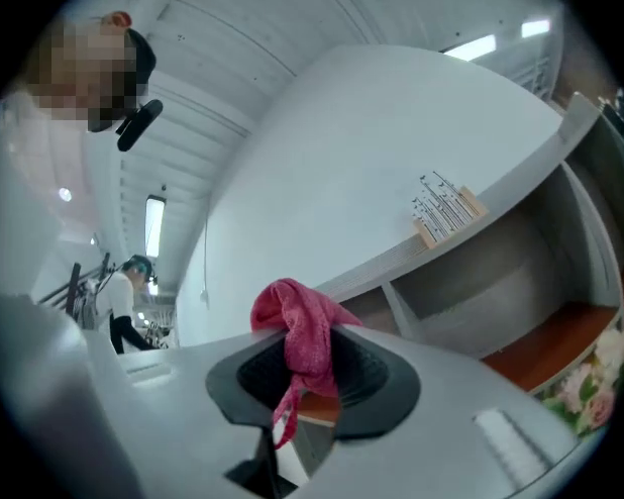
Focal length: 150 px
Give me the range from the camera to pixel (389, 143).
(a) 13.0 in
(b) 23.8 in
a
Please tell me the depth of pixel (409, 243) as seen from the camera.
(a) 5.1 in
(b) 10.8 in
b
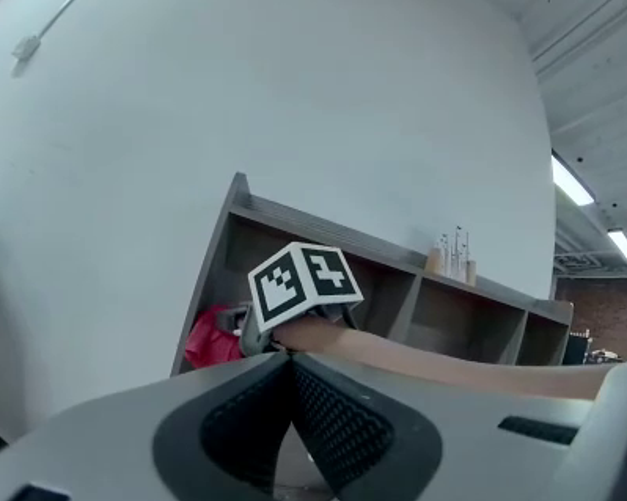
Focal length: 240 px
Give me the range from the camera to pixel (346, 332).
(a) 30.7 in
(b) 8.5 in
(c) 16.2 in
b
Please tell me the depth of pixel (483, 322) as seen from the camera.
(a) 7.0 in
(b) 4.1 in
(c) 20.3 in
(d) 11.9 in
c
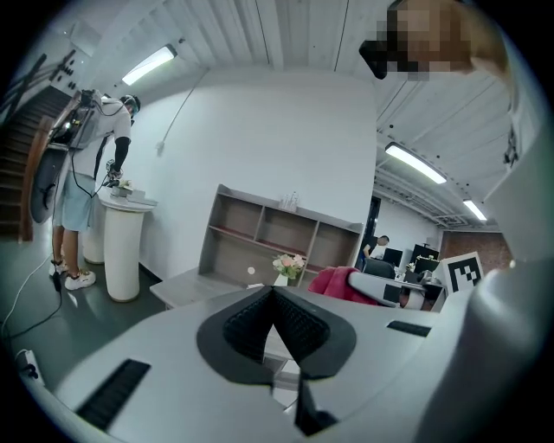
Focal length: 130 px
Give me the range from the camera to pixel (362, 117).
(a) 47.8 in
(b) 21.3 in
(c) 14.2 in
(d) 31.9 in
d
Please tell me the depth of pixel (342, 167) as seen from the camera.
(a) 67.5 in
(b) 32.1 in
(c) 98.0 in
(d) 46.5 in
b
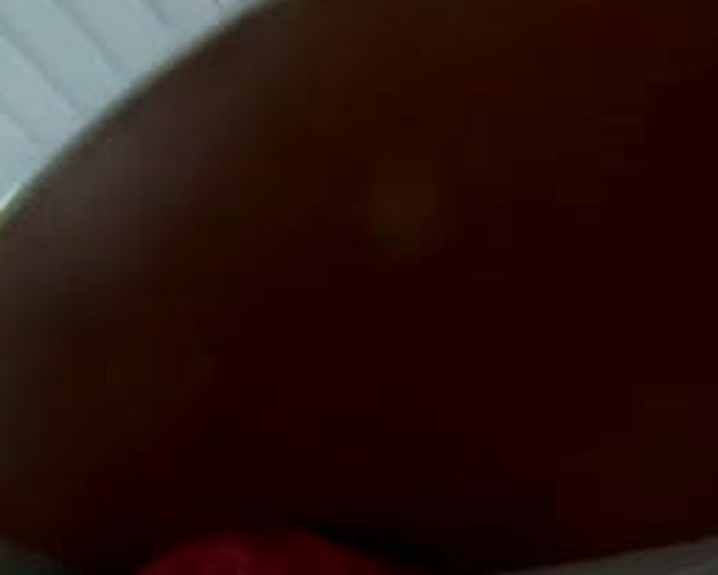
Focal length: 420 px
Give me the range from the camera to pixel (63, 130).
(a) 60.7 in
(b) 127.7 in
a
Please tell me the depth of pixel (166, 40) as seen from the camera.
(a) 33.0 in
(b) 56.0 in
b
